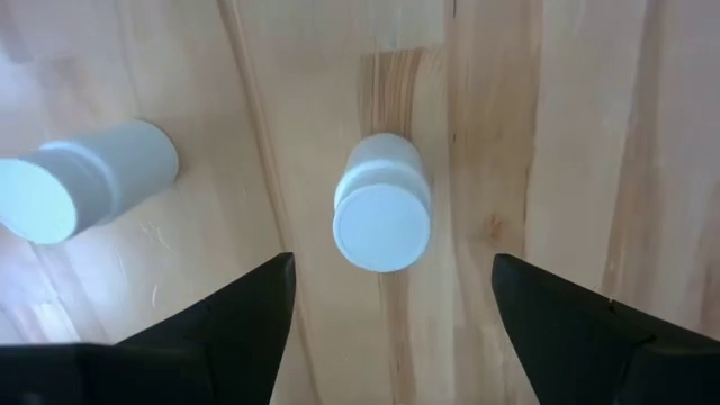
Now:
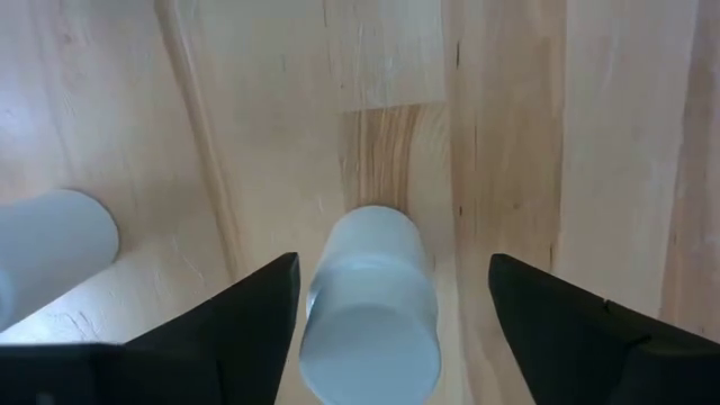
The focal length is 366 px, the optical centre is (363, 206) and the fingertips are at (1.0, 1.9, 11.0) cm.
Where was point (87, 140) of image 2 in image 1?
[151, 77]
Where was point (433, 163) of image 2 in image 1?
[433, 98]
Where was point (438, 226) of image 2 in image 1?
[435, 150]
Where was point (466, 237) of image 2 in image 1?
[458, 160]
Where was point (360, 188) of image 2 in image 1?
[373, 118]
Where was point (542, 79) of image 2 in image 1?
[524, 26]
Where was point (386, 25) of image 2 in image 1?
out of view
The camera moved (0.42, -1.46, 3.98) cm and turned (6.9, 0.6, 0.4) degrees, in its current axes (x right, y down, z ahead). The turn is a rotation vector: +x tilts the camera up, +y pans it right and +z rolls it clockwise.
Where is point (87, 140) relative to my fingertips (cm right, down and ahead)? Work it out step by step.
Match in image 1: (151, 77)
Lens distortion: small
Without the rotation = (151, 77) rotated by (-6.9, -0.6, -0.4) degrees = (152, 126)
Shift in x = 152 - 87 = 65 px
Pixels from centre = 152 - 363 = -211 px
Depth = (focal length * move right - pixels from centre * move ahead) / shift = (366 * 0.42 - (-211) * 3.98) / 65 = (153.72 - (-839.78)) / 65 = 993.5 / 65 = 15.3 cm
Right of the camera: about -11.7 cm
Down from the camera: about -2.8 cm
Offset = (right, down, depth) - fingertips = (-11.7, -2.8, 15.3) - (1.0, 1.9, 11.0) = (-12.7, -4.7, 4.3) cm
Between the fingers? no
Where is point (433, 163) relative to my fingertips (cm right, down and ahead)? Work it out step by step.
Match in image 1: (433, 98)
Lens distortion: small
Without the rotation = (433, 98) rotated by (-6.9, -0.6, -0.4) degrees = (427, 144)
Shift in y = 144 - 163 = -19 px
Pixels from centre = 144 - 206 = -62 px
Depth = (focal length * move down - pixels from centre * move ahead) / shift = (366 * (-1.46) - (-62) * 3.98) / (-19) = (-534.36 - (-246.76)) / (-19) = -287.6 / (-19) = 15.1 cm
Right of the camera = (x - centre x) * depth / focal length = (433 - 363) * 15.1 / 366 = 2.9 cm
Down from the camera = (y - centre y) * depth / focal length = (163 - 206) * 15.1 / 366 = -1.8 cm
Offset = (right, down, depth) - fingertips = (2.9, -1.8, 15.1) - (1.0, 1.9, 11.0) = (1.9, -3.7, 4.1) cm
Between the fingers? no
